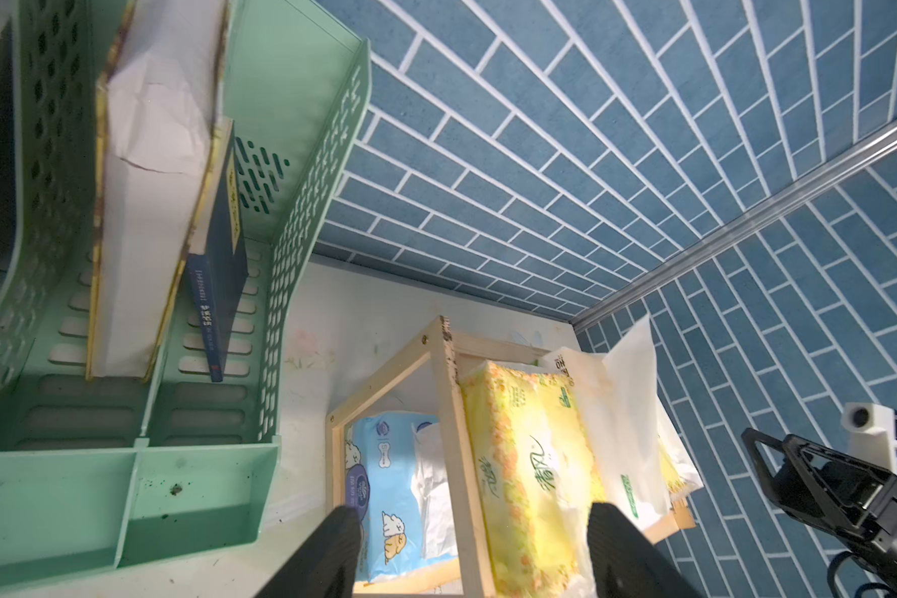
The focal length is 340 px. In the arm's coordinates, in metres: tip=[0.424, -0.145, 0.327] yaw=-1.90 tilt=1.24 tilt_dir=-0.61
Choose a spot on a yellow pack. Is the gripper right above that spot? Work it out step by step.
Yellow pack: at (523, 464)
Going straight down, the gripper lands at: (234, 573)
Offset right in the picture ≈ 0.089 m
Offset up in the picture ≈ 0.041 m
Picture right, in the arm's axes = (cos(yaw), sin(yaw)) = (cos(-1.90), sin(-1.90)) = (-0.323, -0.946)
Picture up, in the arm's axes = (-sin(yaw), cos(yaw)) = (0.946, -0.323)
Move = offset right × picture right + offset up × picture up = 0.089 × (-0.323, -0.946) + 0.041 × (0.946, -0.323) = (0.010, -0.097) m
New position = tip + move = (0.424, -0.145) + (0.010, -0.097) = (0.434, -0.242) m
Distance to move = √(0.010² + (-0.097)²) = 0.098 m
Lined up (within 0.02 m)? 0.098 ≥ 0.02, so no
